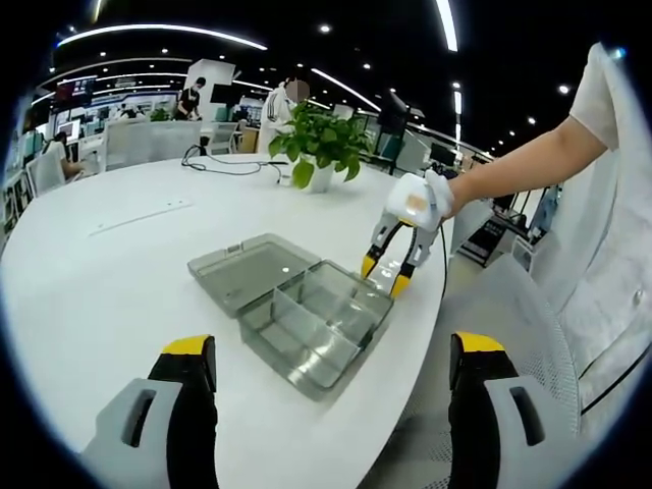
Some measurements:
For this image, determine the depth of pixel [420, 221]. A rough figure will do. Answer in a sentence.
From the look of it, pixel [420, 221] is 0.24 meters from the camera.
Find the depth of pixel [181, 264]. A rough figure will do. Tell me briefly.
Pixel [181, 264] lies at roughly 0.27 meters from the camera.
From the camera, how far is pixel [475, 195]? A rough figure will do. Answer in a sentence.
From the viewpoint of this photo, pixel [475, 195] is 0.28 meters away.
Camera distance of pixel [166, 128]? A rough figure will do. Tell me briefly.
The depth of pixel [166, 128] is 0.75 meters.
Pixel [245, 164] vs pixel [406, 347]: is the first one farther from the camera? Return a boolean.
true
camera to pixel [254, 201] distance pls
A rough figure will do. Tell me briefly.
The distance between the lens and pixel [254, 201] is 0.54 meters.
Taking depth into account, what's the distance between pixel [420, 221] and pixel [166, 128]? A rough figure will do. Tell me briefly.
Going straight from pixel [420, 221] to pixel [166, 128] covers 1.24 meters.
